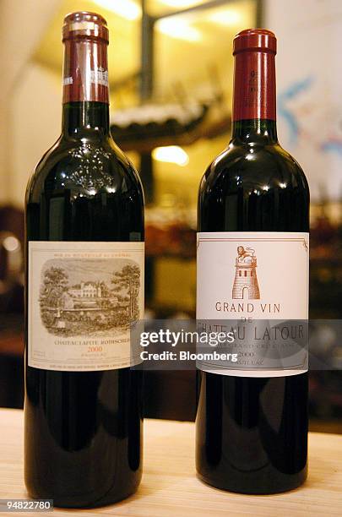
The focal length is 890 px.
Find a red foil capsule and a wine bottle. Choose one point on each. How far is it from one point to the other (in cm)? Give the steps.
Red foil capsule: at (254, 75), depth ≈ 57.4 cm
Wine bottle: at (82, 296), depth ≈ 53.4 cm
Difference in the image plane ≈ 17.8 cm
Depth difference = 57.4 − 53.4 = 4.0 cm
Total distance = √(difference in the image plane² + depth difference²) = √(17.8² + 4.0²) = 18.2 cm
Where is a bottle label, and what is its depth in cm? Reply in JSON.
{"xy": [256, 299], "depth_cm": 56.0}
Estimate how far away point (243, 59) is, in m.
0.576
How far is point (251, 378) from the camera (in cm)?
56.8
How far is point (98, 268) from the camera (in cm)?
53.6
